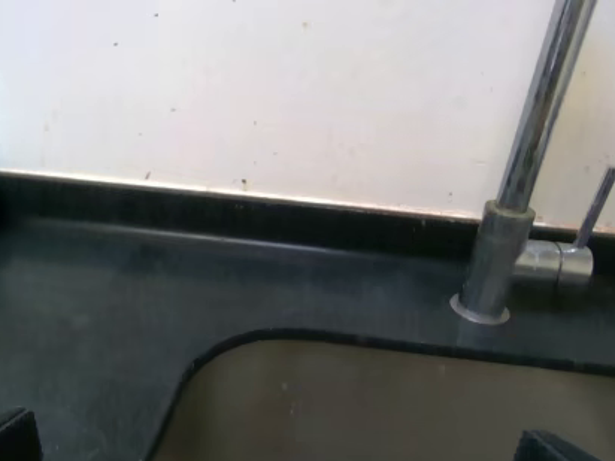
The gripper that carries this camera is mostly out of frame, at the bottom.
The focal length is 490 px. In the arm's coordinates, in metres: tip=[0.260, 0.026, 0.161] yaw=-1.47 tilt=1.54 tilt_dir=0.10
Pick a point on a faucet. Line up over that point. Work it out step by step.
Faucet: at (508, 258)
Where the gripper would land: below the image
Error right in the image ≈ 0.179 m
Error up in the image ≈ 0.272 m
Image right, in the arm's axes = (cos(yaw), sin(yaw)) = (cos(-1.47), sin(-1.47)) = (0.101, -0.995)
Image up, in the arm's axes = (-sin(yaw), cos(yaw)) = (0.995, 0.101)
Move = error right * image right + error up * image up = 0.179 * (0.101, -0.995) + 0.272 * (0.995, 0.101) = (0.289, -0.151) m
Goal = tip + move = (0.260, 0.026) + (0.289, -0.151) = (0.549, -0.125) m
Length of the move = sqrt(0.289^2 + (-0.151)^2) = 0.326 m
Lined up before moving (within 0.02 m)? 0.326 >= 0.02, so no
